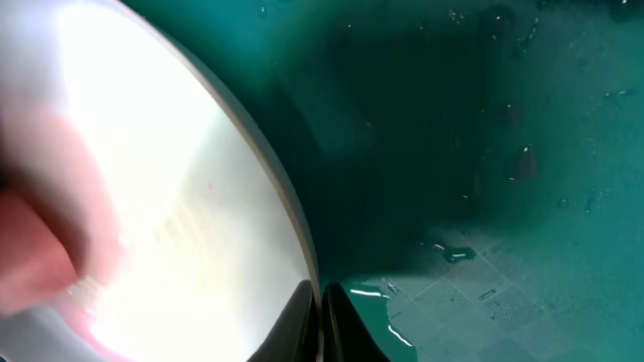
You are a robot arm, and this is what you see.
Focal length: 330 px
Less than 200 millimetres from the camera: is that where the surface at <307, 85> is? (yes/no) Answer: yes
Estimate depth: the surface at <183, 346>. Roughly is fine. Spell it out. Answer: one hundred thirty-seven millimetres
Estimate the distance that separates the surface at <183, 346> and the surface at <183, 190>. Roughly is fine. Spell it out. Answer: seventy-two millimetres
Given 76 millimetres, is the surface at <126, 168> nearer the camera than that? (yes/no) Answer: no
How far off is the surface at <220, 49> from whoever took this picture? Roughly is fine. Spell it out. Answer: eighty-nine millimetres
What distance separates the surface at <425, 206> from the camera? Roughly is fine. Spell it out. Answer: eighty-eight millimetres
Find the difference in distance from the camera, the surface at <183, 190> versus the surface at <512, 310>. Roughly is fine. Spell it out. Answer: twenty millimetres
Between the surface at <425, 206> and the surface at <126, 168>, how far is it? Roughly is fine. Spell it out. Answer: one hundred one millimetres
